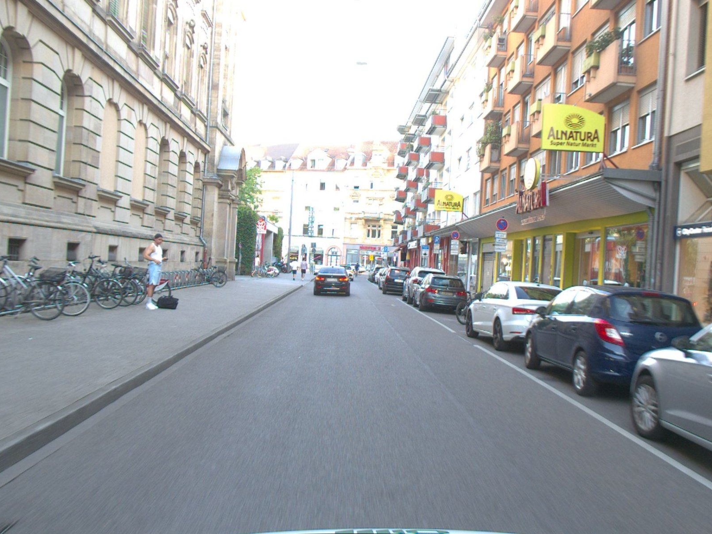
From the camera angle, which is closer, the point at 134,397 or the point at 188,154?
the point at 134,397

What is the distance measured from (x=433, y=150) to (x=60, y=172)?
5023cm

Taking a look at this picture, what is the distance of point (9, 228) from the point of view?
15204 millimetres

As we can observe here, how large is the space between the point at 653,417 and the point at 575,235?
19270mm

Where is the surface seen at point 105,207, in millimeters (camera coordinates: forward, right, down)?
(22365, -7817, -1783)

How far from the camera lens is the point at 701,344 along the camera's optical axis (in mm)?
6539

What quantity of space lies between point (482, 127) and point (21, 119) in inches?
1241

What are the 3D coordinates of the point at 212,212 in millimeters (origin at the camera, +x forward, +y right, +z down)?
(37652, -7550, -2728)

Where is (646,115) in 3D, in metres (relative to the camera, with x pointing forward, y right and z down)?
(19.93, 8.05, -4.01)

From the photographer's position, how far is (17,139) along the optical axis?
16551 mm

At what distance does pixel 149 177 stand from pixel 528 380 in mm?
20016

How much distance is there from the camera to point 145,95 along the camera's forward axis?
82.5ft

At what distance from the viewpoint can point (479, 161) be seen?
44017mm

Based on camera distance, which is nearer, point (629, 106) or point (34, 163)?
point (34, 163)

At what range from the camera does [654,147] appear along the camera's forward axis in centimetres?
1873

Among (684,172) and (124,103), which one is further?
(124,103)

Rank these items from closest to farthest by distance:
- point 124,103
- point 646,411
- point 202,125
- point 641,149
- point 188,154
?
point 646,411 → point 641,149 → point 124,103 → point 188,154 → point 202,125

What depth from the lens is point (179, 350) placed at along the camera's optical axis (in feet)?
36.2

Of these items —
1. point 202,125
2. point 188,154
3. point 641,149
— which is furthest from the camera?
point 202,125

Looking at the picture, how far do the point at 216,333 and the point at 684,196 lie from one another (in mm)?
11592

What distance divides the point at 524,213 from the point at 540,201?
5.06 meters

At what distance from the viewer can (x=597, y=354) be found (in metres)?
9.52

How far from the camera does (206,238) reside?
124ft
